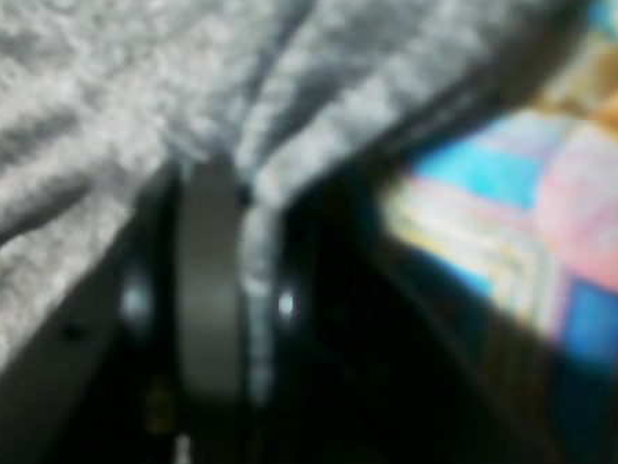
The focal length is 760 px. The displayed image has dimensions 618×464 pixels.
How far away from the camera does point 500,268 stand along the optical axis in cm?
9.3

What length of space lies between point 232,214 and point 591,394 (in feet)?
0.152

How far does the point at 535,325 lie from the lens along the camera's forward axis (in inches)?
3.59

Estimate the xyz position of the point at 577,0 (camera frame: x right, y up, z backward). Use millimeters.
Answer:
(25, 22, -76)

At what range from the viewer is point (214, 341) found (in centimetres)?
8.7

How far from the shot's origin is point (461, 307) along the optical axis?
0.094m

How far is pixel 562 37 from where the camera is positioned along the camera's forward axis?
78 millimetres

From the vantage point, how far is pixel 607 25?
7.7cm

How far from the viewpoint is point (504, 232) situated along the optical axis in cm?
9.2

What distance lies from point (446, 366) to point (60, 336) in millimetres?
41

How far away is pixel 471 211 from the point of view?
0.299 feet

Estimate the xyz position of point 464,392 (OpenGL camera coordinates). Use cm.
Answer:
(1.5, -1.6, -7.5)

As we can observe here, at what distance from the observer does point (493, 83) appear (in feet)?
0.270

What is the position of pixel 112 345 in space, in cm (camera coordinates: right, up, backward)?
(-2.1, -1.2, -8.0)
